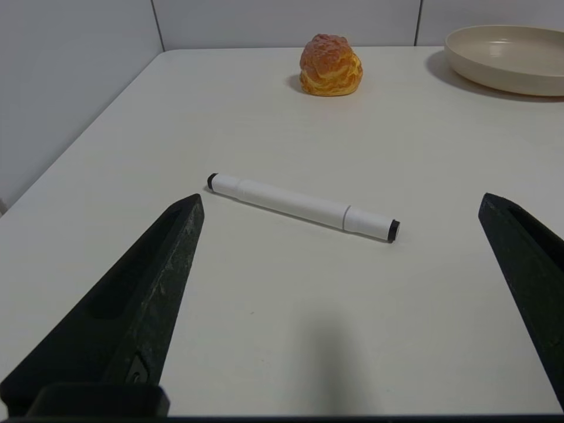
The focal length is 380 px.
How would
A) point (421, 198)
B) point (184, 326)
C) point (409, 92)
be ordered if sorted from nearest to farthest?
1. point (184, 326)
2. point (421, 198)
3. point (409, 92)

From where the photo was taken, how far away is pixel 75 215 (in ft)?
1.05

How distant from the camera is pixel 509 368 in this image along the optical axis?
0.649 feet

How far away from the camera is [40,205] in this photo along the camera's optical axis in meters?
0.33

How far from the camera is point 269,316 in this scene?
0.23 meters

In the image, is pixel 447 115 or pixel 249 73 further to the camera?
pixel 249 73

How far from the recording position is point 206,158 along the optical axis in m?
0.37

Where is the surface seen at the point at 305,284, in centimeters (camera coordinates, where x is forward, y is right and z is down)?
(24.9, 1.6, 4.8)

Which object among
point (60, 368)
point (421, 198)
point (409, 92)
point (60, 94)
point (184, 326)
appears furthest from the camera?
point (409, 92)

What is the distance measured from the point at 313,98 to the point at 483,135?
0.632 feet

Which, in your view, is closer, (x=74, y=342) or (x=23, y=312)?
(x=74, y=342)

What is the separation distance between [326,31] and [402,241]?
42.8cm

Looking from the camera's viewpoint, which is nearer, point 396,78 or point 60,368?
point 60,368

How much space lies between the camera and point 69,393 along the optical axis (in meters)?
0.06

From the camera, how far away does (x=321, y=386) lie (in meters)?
0.20

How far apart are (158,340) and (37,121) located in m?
0.36

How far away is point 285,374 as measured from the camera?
20.7 centimetres

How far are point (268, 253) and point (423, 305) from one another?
0.11 meters

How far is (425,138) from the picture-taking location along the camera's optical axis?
1.213 feet

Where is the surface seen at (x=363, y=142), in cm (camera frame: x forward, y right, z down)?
(37.3, 8.2, -6.9)

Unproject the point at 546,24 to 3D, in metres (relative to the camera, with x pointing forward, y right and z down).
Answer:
(0.541, 0.401, -0.283)

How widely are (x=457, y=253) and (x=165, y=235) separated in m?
0.22

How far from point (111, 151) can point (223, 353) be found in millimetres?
259
